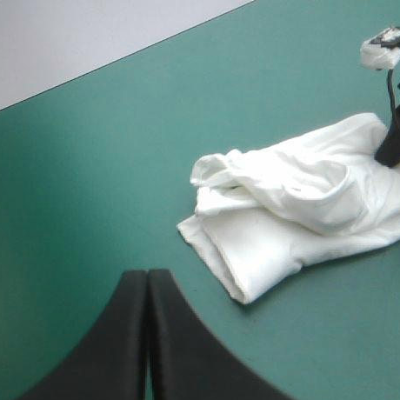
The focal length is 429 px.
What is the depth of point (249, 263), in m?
0.483
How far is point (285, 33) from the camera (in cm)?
65.7
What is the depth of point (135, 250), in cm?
51.5
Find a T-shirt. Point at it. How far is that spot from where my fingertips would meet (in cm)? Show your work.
Where the fingertips would meet: at (149, 300), depth ≈ 12.0 cm
T-shirt: at (304, 204), depth ≈ 46.0 cm
Ahead = object depth − fingertip depth = 46.0 − 12.0 = 34.0 cm
Right of the fingertips ≈ 17.0 cm
Down from the fingertips ≈ -1.3 cm
Total distance = √(ahead² + right² + down²) = √(34.0² + 17.0² + (-1.3)²) = 38.0 cm
